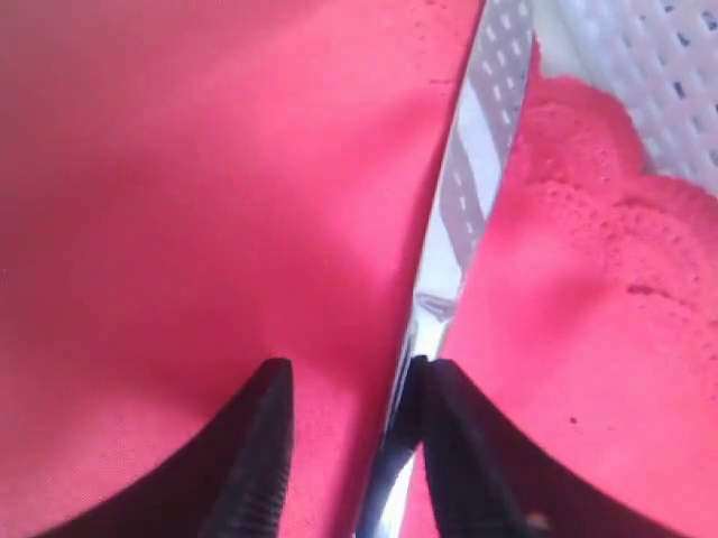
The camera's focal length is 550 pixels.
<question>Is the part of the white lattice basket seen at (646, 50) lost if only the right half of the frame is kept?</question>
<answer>no</answer>
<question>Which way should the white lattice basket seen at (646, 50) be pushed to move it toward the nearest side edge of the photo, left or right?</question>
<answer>right</answer>
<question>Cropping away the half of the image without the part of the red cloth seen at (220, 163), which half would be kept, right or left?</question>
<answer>left</answer>
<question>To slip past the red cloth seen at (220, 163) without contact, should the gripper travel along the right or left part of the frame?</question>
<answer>right</answer>
